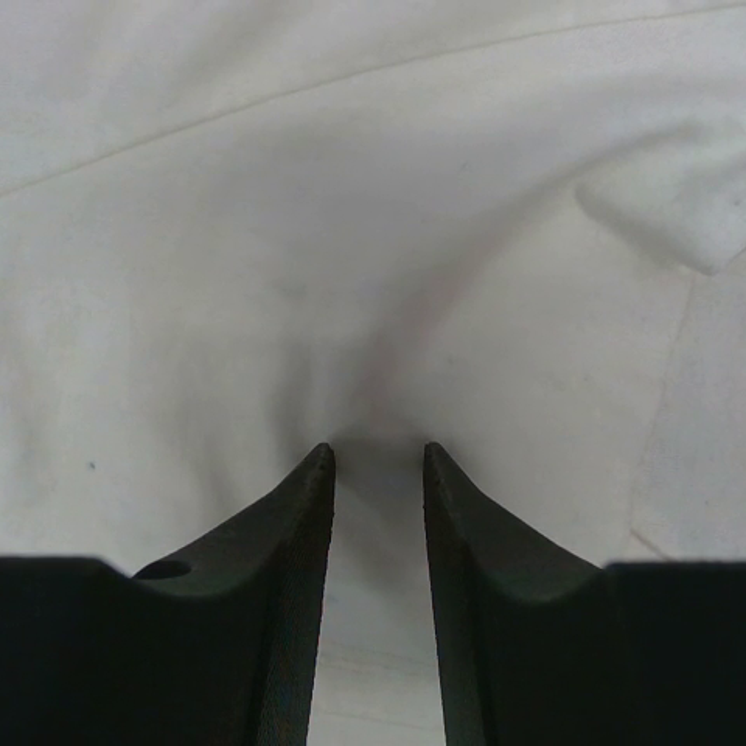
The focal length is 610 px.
* **fingers to the cloth near column 204, row 240 forward along the tool axis:** 3.6 cm
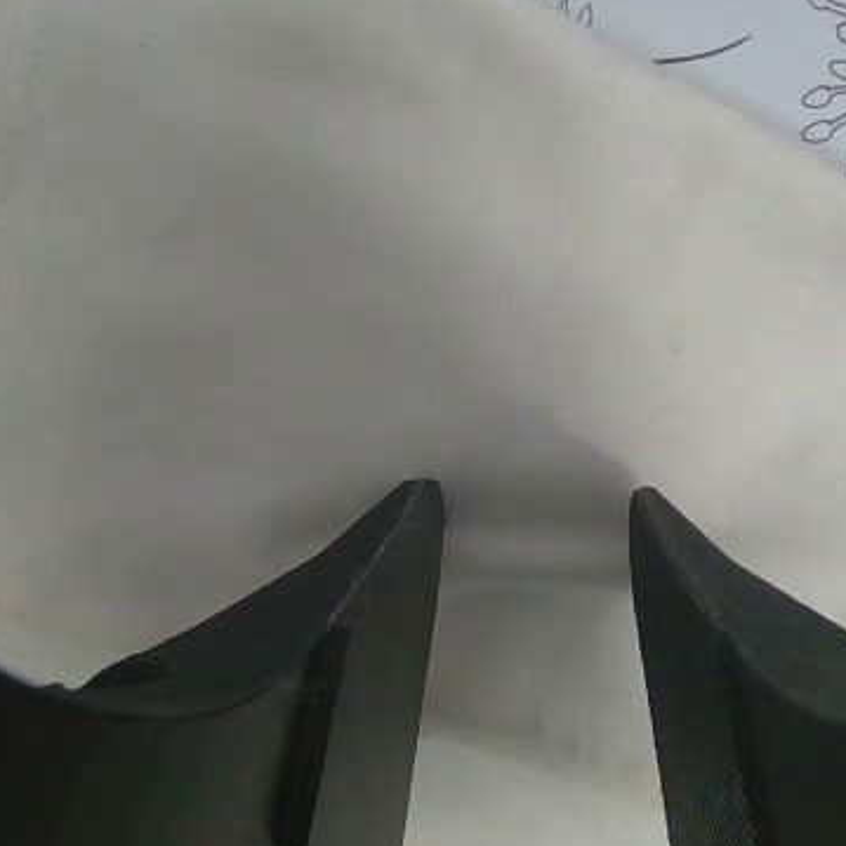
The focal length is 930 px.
* **fingers to the cloth near column 241, row 220 forward along the tool axis:** 3.0 cm
